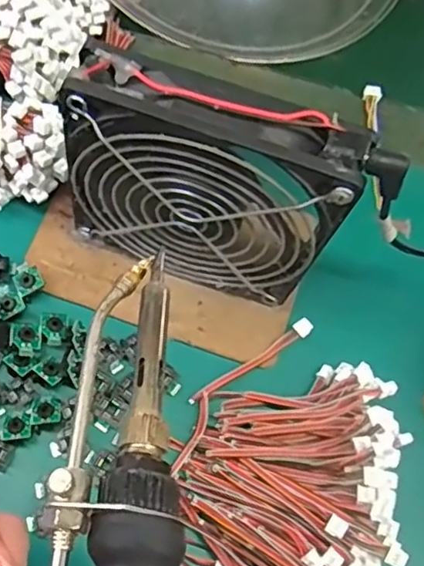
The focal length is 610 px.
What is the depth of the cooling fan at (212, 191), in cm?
27.9
